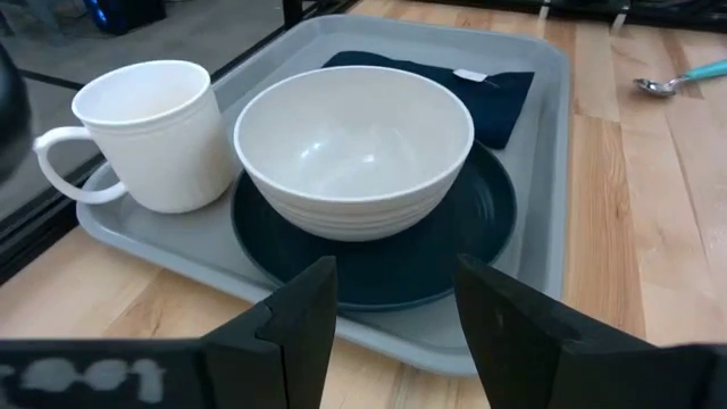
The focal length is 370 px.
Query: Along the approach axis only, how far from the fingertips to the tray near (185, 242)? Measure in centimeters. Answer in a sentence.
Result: The fingertips would come level with the tray near (185, 242) after a forward move of 14.6 centimeters.
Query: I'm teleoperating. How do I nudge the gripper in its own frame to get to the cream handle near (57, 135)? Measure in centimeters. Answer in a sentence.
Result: The hand-frame displacement from the fingertips to the cream handle near (57, 135) is 20.3 centimeters to the left, 2.0 centimeters up and 13.1 centimeters forward.
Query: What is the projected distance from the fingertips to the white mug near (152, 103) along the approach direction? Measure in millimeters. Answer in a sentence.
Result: To be level with the white mug near (152, 103), the gripper must still advance 178 millimeters.
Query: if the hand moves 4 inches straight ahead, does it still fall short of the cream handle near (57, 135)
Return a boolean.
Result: true
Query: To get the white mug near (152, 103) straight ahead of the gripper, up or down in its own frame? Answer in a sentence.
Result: For pointing at the white mug near (152, 103), the required vertical shift in the gripper's own frame is up.
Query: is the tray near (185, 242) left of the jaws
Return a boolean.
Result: true
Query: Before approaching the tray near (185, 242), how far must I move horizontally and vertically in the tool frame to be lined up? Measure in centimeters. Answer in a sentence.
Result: The alignment correction needed for the tray near (185, 242) in the end effector's frame is 14.2 centimeters to the left and 5.9 centimeters down.
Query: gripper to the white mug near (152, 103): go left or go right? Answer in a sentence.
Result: Horizontally, the white mug near (152, 103) is offset from the gripper to the left.
